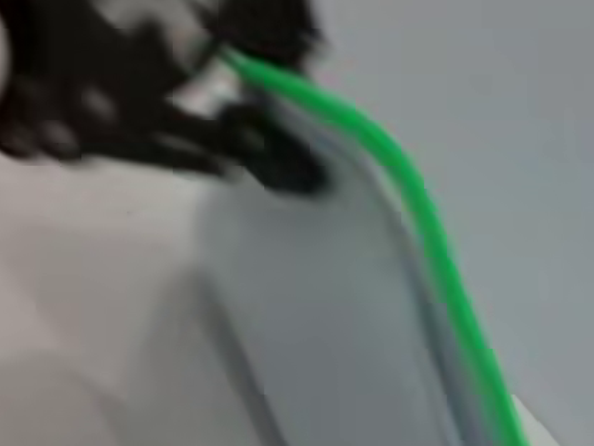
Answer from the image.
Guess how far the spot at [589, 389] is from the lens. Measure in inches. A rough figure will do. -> 17 inches from the camera.
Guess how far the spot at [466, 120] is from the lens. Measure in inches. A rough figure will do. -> 19 inches from the camera.
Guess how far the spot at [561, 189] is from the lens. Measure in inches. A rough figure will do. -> 17 inches from the camera.
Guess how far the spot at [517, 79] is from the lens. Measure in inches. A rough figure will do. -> 18 inches from the camera.
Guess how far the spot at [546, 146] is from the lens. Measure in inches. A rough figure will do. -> 17 inches from the camera.
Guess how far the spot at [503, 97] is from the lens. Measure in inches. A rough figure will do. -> 18 inches from the camera.
